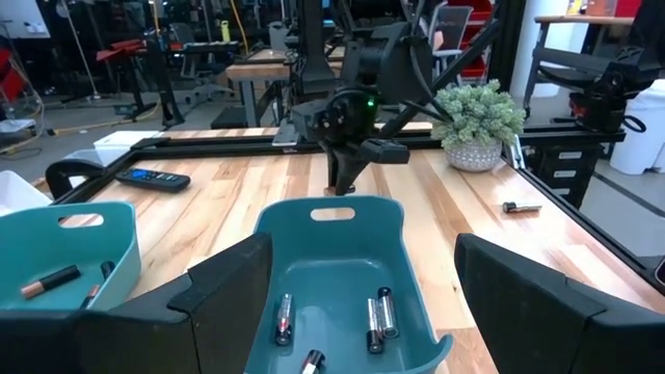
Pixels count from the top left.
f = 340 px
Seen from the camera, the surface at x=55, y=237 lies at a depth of 0.370 metres.
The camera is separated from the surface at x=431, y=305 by 0.326 metres.
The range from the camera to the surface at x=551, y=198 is 0.500 metres.
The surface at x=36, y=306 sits 0.337 metres from the camera.
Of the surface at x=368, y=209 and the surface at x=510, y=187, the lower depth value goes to the surface at x=368, y=209.
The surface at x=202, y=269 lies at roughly 0.077 metres from the camera.
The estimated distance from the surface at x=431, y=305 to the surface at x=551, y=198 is 0.304 metres.
